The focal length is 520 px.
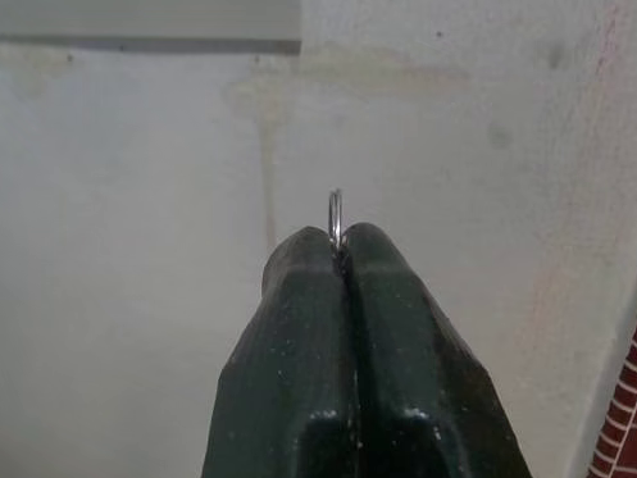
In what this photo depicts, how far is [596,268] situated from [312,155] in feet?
0.75

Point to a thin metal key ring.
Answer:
(336, 210)

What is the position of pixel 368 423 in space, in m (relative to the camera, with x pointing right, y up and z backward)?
(0.006, -0.022, -0.062)

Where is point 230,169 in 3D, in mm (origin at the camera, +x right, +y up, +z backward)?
(-73, 57, -423)

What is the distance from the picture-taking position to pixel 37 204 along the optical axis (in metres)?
0.49

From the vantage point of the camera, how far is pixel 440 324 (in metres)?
0.07

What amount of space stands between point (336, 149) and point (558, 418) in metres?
0.30

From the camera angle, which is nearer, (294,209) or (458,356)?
(458,356)

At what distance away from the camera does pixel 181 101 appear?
0.41 m

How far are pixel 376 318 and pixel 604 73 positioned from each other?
33.9 centimetres

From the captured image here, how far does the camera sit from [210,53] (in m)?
0.38

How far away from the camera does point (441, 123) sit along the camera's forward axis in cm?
37.1

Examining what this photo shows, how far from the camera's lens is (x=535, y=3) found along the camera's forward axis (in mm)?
325

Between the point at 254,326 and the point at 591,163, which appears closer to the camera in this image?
the point at 254,326

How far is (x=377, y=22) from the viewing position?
1.145 feet

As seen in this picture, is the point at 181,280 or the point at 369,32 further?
the point at 181,280

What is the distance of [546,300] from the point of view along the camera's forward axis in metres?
0.42

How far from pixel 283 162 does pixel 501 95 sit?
0.17 m
